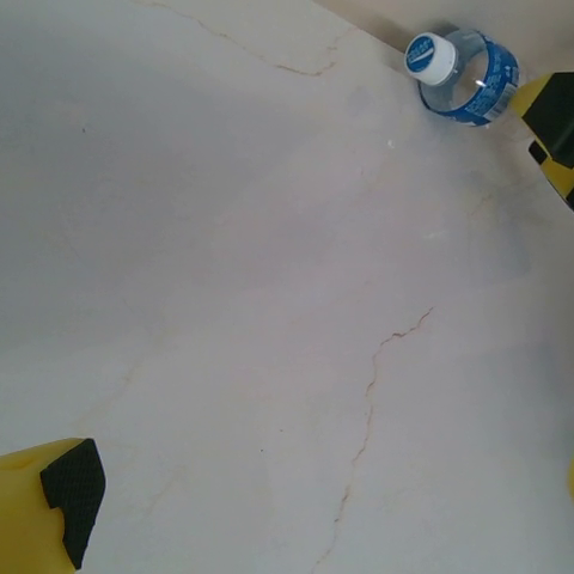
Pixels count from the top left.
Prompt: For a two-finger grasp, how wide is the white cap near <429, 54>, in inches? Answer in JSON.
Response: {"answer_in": 1.5}

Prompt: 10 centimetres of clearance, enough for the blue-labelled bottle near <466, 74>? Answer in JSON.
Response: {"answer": true}

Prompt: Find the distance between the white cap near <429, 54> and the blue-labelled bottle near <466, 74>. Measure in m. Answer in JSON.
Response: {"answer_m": 0.031}

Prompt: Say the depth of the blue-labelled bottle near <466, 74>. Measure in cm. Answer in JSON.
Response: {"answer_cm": 34.3}

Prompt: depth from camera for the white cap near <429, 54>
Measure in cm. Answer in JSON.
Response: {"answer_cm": 33.9}

